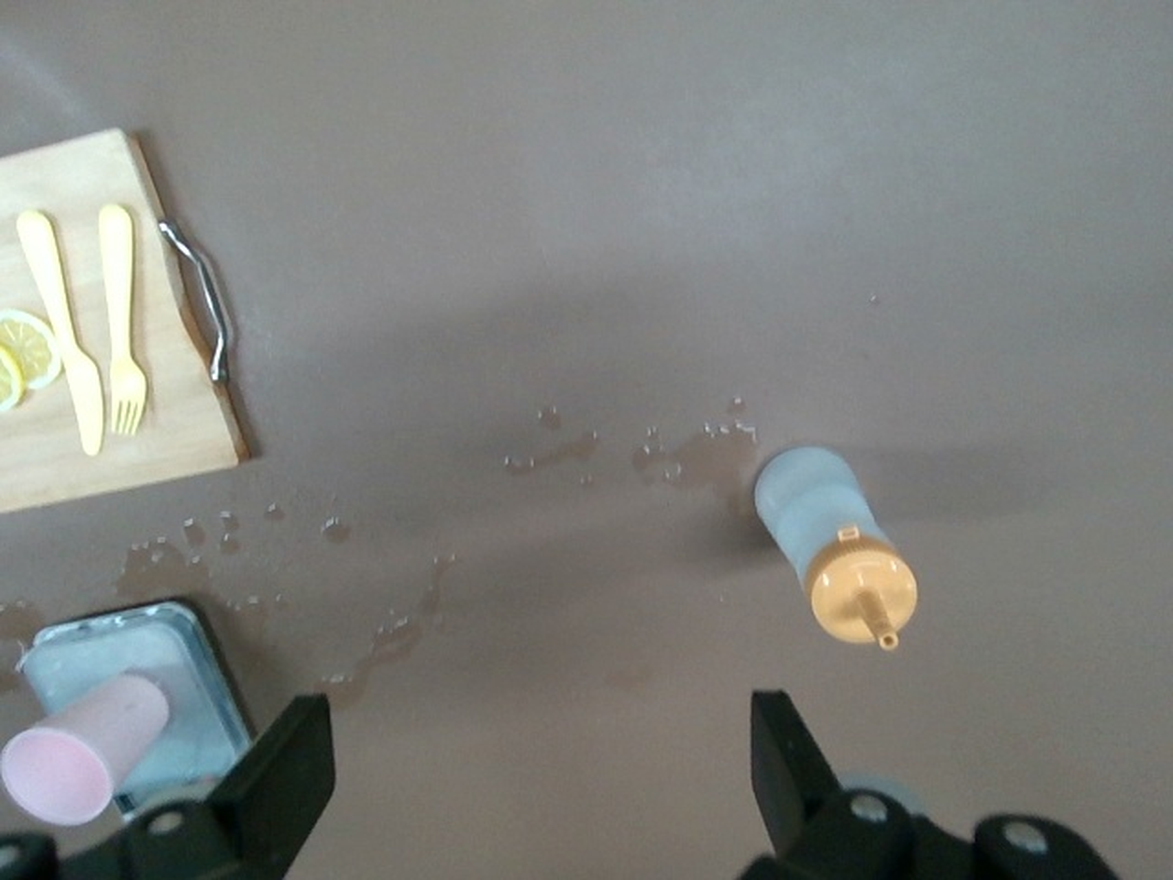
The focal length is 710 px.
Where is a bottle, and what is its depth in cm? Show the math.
Position in the image: (856, 582)
Endpoints: (798, 573), (879, 527)
Apparent size = √((879 − 798)² + (573 − 527)²) = 93 px
Physical size ≈ 5.1 cm
Depth = focal length × physical size / apparent size = 710 × 5.1 / 93 = 38.9 cm
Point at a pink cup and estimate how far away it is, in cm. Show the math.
Position in the image: (63, 769)
Endpoints: (65, 708), (115, 791)
Apparent size = √((115 − 65)² + (791 − 708)²) = 97 px
Physical size ≈ 6.8 cm
Depth = focal length × physical size / apparent size = 710 × 6.8 / 97 = 49.8 cm
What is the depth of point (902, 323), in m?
0.472
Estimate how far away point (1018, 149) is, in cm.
43.7
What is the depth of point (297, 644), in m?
0.585
